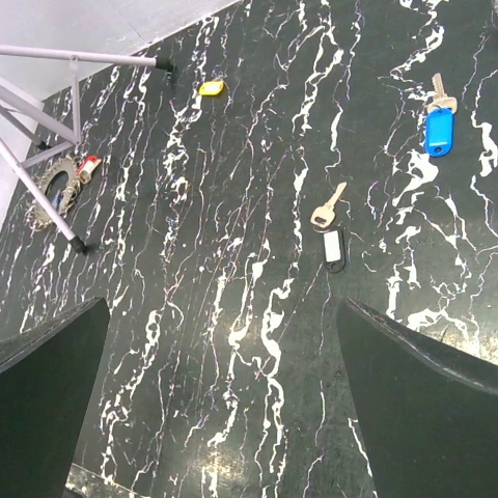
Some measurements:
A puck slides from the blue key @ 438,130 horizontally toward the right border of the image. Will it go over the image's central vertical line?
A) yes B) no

B

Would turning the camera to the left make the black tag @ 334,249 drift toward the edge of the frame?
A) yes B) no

A

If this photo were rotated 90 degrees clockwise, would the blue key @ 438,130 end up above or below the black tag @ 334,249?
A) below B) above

A

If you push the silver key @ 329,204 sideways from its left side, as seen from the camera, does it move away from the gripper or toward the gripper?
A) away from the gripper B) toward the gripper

A

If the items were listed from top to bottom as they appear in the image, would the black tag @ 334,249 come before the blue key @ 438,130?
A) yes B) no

B

